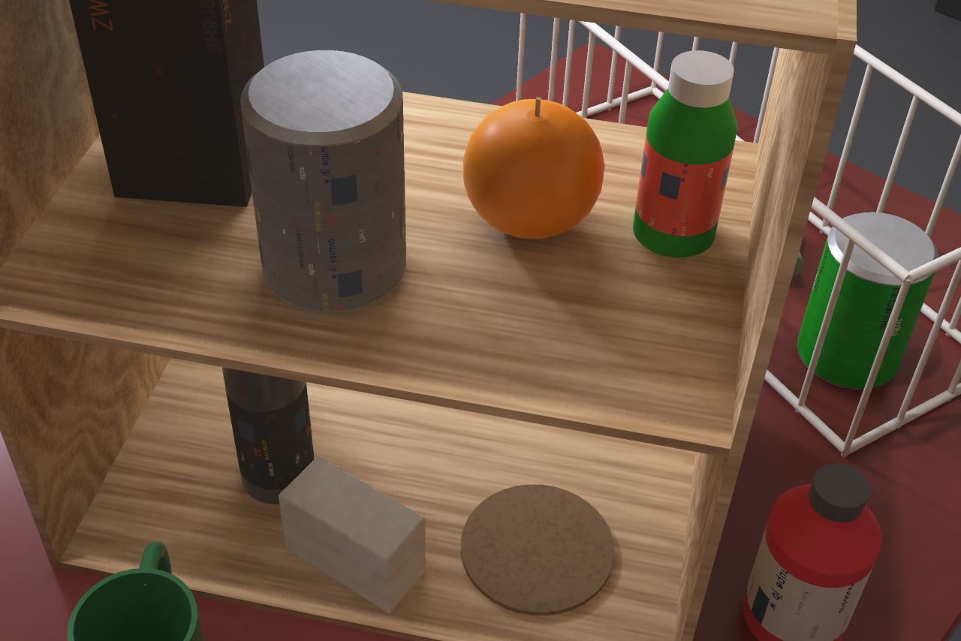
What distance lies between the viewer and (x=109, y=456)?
81.1 cm

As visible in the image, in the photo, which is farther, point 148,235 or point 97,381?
point 97,381

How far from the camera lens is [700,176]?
618mm

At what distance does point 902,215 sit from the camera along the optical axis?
3.394 ft

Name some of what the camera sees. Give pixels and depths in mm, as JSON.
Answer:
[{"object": "bottle", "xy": [687, 157], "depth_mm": 611}]

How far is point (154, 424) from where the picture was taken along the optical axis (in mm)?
842

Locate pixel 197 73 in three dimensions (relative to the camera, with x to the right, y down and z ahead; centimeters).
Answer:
(-14.1, -12.3, 61.7)

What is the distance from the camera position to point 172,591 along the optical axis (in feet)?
2.225

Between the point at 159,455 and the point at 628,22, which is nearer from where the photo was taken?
the point at 628,22

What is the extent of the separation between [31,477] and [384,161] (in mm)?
302

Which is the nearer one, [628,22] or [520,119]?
[628,22]

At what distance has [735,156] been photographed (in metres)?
0.721

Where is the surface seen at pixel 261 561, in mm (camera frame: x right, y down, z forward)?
(-135, 149, 766)

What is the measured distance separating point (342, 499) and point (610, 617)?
17.6 centimetres

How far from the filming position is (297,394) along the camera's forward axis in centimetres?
74.2

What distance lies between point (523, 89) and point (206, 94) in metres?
0.565

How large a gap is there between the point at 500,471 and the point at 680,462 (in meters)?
0.121

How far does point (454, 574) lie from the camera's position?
0.763 metres
